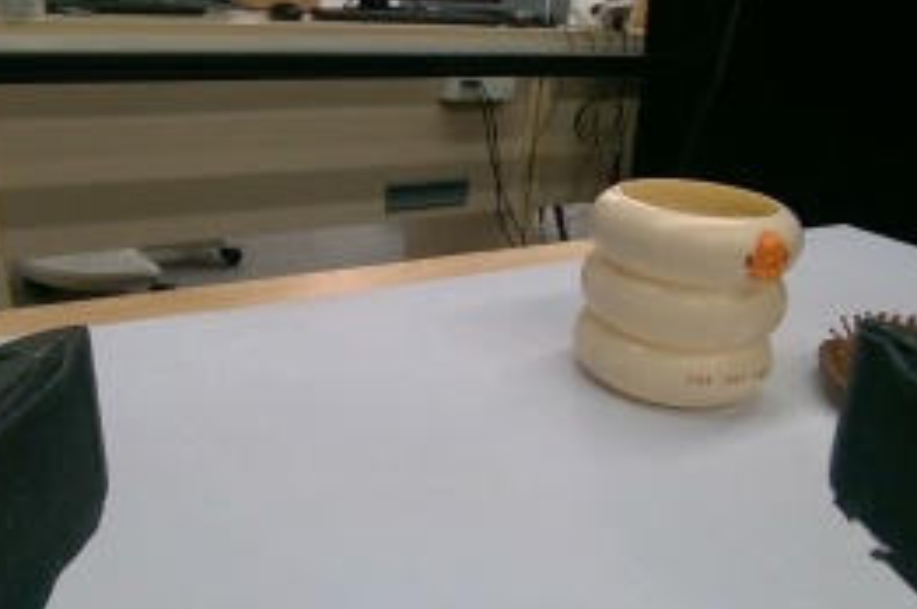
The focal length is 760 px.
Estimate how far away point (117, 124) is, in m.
1.392
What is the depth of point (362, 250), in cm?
243.6
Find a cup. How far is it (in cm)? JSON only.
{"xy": [698, 243], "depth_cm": 34.3}
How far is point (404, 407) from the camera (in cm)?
37.2
